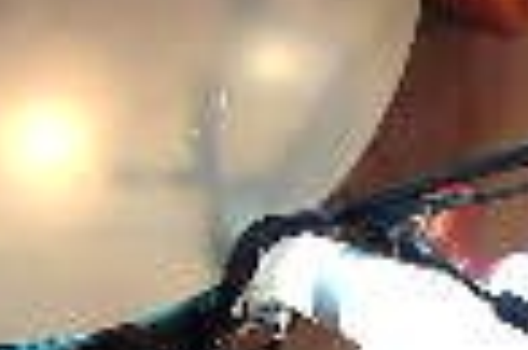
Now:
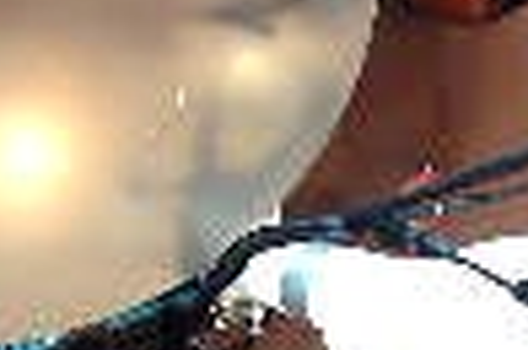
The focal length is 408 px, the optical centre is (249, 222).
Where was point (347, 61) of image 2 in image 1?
[389, 61]
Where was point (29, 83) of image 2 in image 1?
[64, 71]
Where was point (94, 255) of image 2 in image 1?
[124, 251]
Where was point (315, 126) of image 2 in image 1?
[351, 125]
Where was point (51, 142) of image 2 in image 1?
[81, 129]
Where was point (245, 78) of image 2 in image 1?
[283, 73]
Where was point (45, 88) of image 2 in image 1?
[80, 77]
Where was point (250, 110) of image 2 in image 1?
[287, 106]
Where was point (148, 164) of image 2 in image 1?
[182, 159]
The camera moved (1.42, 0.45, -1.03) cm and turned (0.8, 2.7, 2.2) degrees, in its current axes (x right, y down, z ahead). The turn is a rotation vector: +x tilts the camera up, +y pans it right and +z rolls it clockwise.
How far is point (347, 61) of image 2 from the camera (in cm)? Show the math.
Same point in image 1: (389, 61)
Lens distortion: too large to triangulate
Depth by eye ~ 51.1 cm
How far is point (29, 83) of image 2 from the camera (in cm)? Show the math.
Same point in image 1: (64, 71)
Lens distortion: too large to triangulate
Depth by eye ~ 27.6 cm
